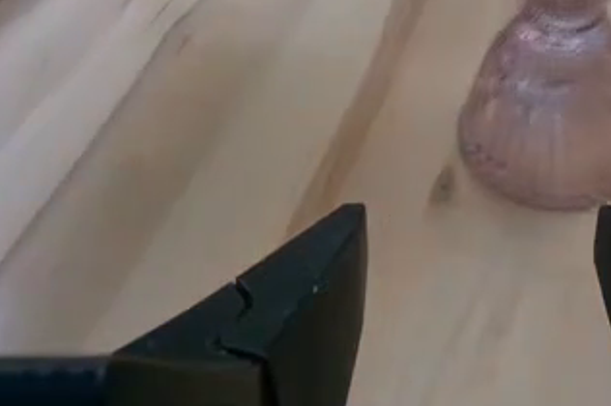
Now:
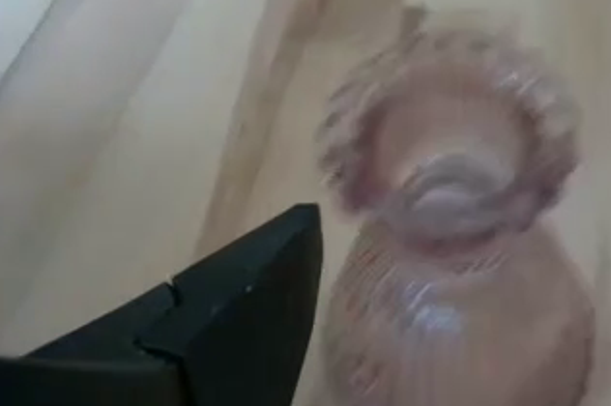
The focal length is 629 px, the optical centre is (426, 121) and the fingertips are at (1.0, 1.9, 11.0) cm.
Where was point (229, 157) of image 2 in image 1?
[386, 28]
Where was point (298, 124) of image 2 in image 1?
[438, 10]
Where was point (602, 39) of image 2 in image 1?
out of view
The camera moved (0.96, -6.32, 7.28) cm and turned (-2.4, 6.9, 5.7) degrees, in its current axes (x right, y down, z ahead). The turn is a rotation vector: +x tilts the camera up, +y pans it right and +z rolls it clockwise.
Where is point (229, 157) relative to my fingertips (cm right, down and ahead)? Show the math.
Match in image 1: (386, 28)
Lens distortion: small
With the camera's turn undone = (386, 28) rotated by (2.4, -6.9, -5.7) degrees = (298, 8)
Disparity in y = 8 - 157 = -149 px
Pixels from centre = 8 - 121 = -113 px
Depth = (focal length · move down - pixels from centre · move ahead) / disparity = (629 · (-6.32) - (-113) · 7.28) / (-149) = (-3975.28 - (-822.64)) / (-149) = -3152.64 / (-149) = 21.2 cm
Right of the camera = (x - centre x) · depth / focal length = (229 - 426) · 21.2 / 629 = -6.6 cm
Down from the camera = (y - centre y) · depth / focal length = (157 - 121) · 21.2 / 629 = 1.2 cm
From the fingertips = (right, down, depth) - fingertips = (-6.6, 1.2, 21.2) - (1.0, 1.9, 11.0) = (-7.6, -0.7, 10.2) cm
Between the fingers? no
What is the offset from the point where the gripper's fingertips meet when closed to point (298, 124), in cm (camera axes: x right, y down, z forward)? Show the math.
Match in image 1: (438, 10)
Lens distortion: small
With the camera's turn undone = (438, 10) rotated by (2.4, -6.9, -5.7) degrees = (349, -15)
Disparity in y = -15 - 124 = -139 px
Pixels from centre = -15 - 121 = -136 px
Depth = (focal length · move down - pixels from centre · move ahead) / disparity = (629 · (-6.32) - (-136) · 7.28) / (-139) = (-3975.28 - (-990.08)) / (-139) = -2985.2 / (-139) = 21.5 cm
Right of the camera = (x - centre x) · depth / focal length = (298 - 426) · 21.5 / 629 = -4.4 cm
Down from the camera = (y - centre y) · depth / focal length = (124 - 121) · 21.5 / 629 = 0.1 cm
From the fingertips = (right, down, depth) - fingertips = (-4.4, 0.1, 21.5) - (1.0, 1.9, 11.0) = (-5.4, -1.8, 10.5) cm
Between the fingers? no
